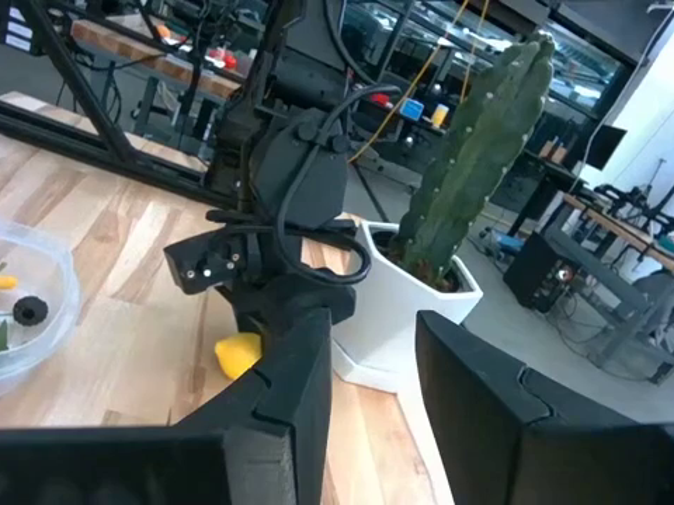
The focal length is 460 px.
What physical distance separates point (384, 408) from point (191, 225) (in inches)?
13.82

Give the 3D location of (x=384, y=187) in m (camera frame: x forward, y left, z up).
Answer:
(4.565, -0.469, 0.652)

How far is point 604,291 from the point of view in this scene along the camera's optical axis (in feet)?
11.55

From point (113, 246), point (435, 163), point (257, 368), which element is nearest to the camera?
point (257, 368)

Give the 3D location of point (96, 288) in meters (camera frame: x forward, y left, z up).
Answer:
(0.438, 0.230, -0.034)

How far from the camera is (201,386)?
1.280 ft

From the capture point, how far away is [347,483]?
367mm

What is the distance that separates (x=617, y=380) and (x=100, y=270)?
11.139 feet

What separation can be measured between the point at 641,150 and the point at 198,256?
538.9cm

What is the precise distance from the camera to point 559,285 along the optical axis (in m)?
3.45

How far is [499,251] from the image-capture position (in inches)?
166.91

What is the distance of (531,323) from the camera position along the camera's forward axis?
324.8 centimetres

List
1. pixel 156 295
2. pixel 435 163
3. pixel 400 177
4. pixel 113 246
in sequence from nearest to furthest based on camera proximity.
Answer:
pixel 435 163 < pixel 156 295 < pixel 113 246 < pixel 400 177

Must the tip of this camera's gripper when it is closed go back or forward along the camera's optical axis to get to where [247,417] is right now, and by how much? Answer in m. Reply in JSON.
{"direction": "back", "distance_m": 0.050}

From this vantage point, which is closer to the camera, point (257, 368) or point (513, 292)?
point (257, 368)

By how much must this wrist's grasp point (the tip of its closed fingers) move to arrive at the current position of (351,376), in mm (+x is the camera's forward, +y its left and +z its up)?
(365, -4, -110)

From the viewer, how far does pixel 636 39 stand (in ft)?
15.06

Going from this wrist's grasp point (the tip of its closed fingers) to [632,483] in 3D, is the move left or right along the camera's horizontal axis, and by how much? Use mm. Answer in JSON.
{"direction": "right", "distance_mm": 16}

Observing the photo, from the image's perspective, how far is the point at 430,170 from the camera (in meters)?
0.43

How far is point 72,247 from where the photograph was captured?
47.5 cm

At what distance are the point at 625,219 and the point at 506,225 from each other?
1432 mm

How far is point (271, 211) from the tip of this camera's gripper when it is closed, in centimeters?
20.3

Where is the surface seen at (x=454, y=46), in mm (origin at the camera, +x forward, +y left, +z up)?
(4408, -1139, 1998)

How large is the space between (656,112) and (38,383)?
5.57 meters

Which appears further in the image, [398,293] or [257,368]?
[398,293]

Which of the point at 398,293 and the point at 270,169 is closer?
the point at 270,169

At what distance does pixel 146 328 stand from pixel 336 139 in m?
0.26
